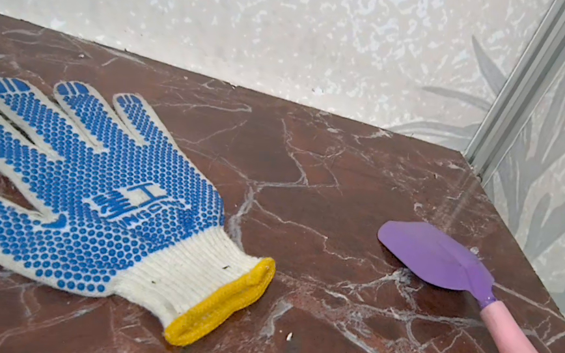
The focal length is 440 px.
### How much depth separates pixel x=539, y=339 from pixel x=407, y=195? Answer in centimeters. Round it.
10

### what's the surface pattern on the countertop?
It's a dark reddish-brown marble look with pale, irregular veins running through it.

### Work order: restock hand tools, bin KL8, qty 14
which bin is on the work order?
bin KL8

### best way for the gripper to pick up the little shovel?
Close the jaws around its pink handle and lift gently, keeping clear of the thin blade.

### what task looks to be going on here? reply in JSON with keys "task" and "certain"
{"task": "unclear, possibly picking up or tidying a glove and a small trowel on a countertop", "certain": false}

